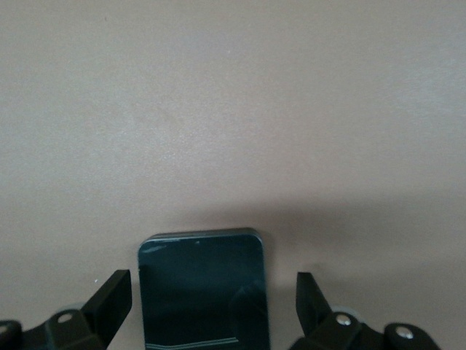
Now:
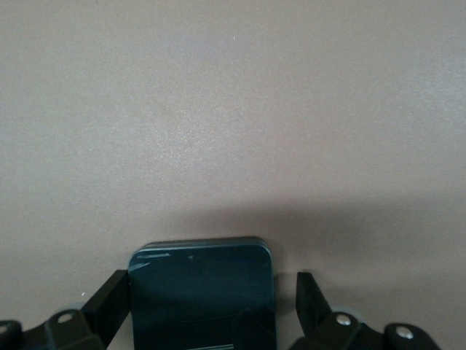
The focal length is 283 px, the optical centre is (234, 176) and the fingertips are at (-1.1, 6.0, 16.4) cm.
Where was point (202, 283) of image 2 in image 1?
[203, 268]
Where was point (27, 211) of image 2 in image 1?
[44, 207]
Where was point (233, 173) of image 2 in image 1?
[229, 172]
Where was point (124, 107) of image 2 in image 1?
[131, 113]
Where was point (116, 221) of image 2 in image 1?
[125, 215]
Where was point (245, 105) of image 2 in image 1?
[239, 111]
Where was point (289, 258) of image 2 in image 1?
[280, 247]
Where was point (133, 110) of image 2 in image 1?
[139, 116]
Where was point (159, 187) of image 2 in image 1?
[163, 184]
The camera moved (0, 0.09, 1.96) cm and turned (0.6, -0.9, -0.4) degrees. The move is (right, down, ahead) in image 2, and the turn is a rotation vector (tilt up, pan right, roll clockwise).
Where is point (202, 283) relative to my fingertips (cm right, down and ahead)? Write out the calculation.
Same point in image 1: (203, 268)
Lens distortion: small
Without the rotation = (203, 268) rotated by (-0.6, 0.9, 0.4) degrees = (207, 271)
Disparity in y = 271 - 283 = -12 px
Pixels from centre = 271 - 176 = 95 px
Depth = (focal length × move down - pixels from centre × move ahead) / disparity = (283 × 0.09 - 95 × 1.96) / (-12) = (25.47 - 186.2) / (-12) = -160.73 / (-12) = 13.4 cm
Right of the camera = (x - centre x) × depth / focal length = (202 - 234) × 13.4 / 283 = -1.5 cm
Down from the camera = (y - centre y) × depth / focal length = (283 - 176) × 13.4 / 283 = 5.1 cm
From the fingertips = (right, down, depth) - fingertips = (-1.5, 5.1, 13.4) - (-1.1, 6.0, 16.4) = (-0.4, -0.9, -3.0) cm
Is that point where the fingertips would close? maybe
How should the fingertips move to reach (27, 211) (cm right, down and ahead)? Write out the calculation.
Same point in image 1: (44, 207)
Lens distortion: small
Without the rotation = (44, 207) rotated by (-0.6, 0.9, 0.4) degrees = (50, 208)
Disparity in x = 50 - 27 = 23 px
Pixels from centre = 50 - 234 = -184 px
Depth = (focal length × move right - pixels from centre × move ahead) / disparity = (283 × 0 - (-184) × 1.96) / 23 = (0 - (-360.64)) / 23 = 360.64 / 23 = 15.7 cm
Right of the camera ≈ -11.7 cm
Down from the camera ≈ 2.0 cm
From the fingertips = (right, down, depth) - fingertips = (-11.7, 2.0, 15.7) - (-1.1, 6.0, 16.4) = (-10.6, -4.0, -0.7) cm
Is that point where the fingertips would close? no
